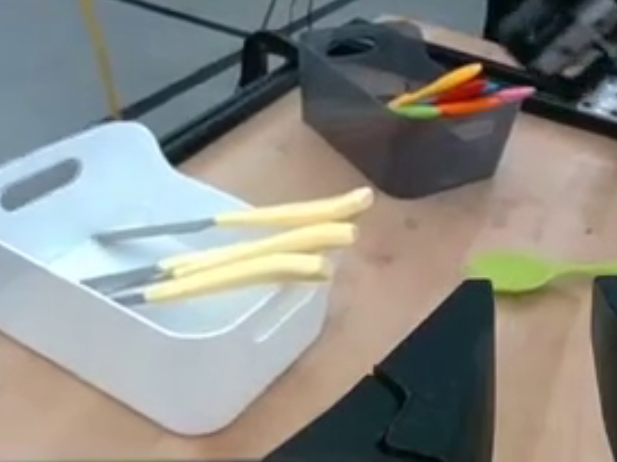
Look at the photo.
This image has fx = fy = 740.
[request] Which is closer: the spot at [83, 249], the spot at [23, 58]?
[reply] Should be the spot at [83, 249].
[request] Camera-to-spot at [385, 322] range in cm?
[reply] About 50.4 centimetres.
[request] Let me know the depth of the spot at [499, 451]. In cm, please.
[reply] That's 41.8 centimetres.
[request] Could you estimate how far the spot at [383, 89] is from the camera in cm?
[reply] That's 77.3 centimetres.
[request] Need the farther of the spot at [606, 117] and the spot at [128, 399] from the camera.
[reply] The farther one is the spot at [606, 117].
